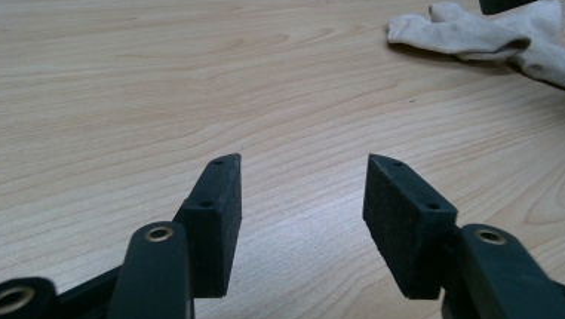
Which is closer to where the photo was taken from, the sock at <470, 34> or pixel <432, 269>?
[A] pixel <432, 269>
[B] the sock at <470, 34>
A
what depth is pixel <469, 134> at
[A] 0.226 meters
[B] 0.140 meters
A
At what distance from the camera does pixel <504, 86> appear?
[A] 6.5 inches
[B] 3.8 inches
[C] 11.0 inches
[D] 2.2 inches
C
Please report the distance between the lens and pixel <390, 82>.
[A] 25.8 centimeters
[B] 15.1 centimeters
A
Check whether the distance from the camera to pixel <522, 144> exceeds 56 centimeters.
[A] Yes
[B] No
B
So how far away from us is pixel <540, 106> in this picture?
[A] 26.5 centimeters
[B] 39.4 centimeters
A
